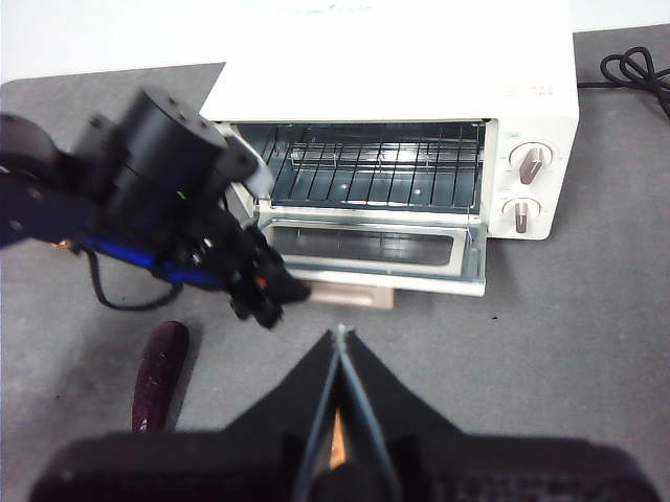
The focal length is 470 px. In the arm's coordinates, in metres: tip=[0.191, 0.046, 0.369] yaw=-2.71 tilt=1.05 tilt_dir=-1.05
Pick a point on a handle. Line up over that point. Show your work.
Handle: at (351, 298)
Spot straight below the gripper: below the image
Error right in the image: about -0.037 m
Error up in the image: about 0.224 m
Image right, in the arm's axes = (cos(yaw), sin(yaw)) = (cos(-2.71), sin(-2.71)) = (-0.908, -0.418)
Image up, in the arm's axes = (-sin(yaw), cos(yaw)) = (0.418, -0.908)
Move = error right * image right + error up * image up = -0.037 * (-0.908, -0.418) + 0.224 * (0.418, -0.908) = (0.127, -0.188) m
New position = tip + move = (0.191, 0.046) + (0.127, -0.188) = (0.318, -0.142) m
Distance to move = sqrt(0.127^2 + (-0.188)^2) = 0.227 m
Lined up before the move (within 0.02 m)? 0.227 >= 0.02, so no
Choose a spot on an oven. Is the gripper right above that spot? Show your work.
Oven: at (419, 63)
Spot straight below the gripper: below the image
Error right in the image: about 0.055 m
Error up in the image: about 0.374 m
Image right, in the arm's axes = (cos(yaw), sin(yaw)) = (cos(-2.71), sin(-2.71)) = (-0.908, -0.418)
Image up, in the arm's axes = (-sin(yaw), cos(yaw)) = (0.418, -0.908)
Move = error right * image right + error up * image up = 0.055 * (-0.908, -0.418) + 0.374 * (0.418, -0.908) = (0.106, -0.363) m
New position = tip + move = (0.191, 0.046) + (0.106, -0.363) = (0.297, -0.317) m
Distance to move = sqrt(0.106^2 + (-0.363)^2) = 0.378 m
Lined up (within 0.02 m)? 0.378 >= 0.02, so no
